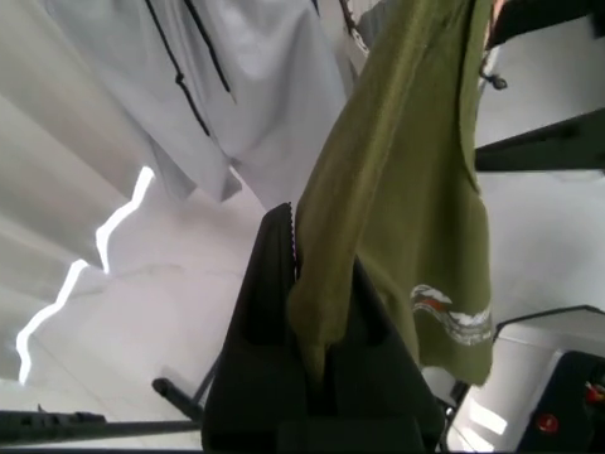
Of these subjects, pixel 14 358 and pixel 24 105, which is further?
pixel 14 358

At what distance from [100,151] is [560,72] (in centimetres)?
139.3

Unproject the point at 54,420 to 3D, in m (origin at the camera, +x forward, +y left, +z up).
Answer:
(0.518, 0.336, -0.264)

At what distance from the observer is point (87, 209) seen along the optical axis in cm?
122.8

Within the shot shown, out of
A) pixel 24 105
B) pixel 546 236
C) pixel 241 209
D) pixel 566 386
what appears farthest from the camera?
pixel 241 209

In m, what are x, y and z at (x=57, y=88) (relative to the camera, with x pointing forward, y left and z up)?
(0.987, 0.631, 0.357)

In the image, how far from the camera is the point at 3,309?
1.109m

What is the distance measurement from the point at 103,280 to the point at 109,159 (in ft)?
1.289

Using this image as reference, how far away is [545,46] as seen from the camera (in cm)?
133.1

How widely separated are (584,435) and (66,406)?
122.7 cm

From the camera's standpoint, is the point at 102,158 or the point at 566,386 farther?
the point at 102,158

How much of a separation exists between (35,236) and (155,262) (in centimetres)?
35.1

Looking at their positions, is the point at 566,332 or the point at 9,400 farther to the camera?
the point at 9,400

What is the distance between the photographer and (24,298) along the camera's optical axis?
45.36 inches

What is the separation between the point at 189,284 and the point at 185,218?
231 millimetres

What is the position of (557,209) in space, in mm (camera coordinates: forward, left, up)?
(1107, -648, 44)

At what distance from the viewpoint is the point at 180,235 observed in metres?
1.293

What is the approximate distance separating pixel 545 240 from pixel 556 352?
41.2 centimetres

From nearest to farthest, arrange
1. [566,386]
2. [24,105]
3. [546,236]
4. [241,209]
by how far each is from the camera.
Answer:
[566,386] < [24,105] < [546,236] < [241,209]

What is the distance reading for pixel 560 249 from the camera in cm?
106.5

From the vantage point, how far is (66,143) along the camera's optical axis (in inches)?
42.08

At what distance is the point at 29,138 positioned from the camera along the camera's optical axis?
3.187ft

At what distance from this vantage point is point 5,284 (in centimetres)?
107.5
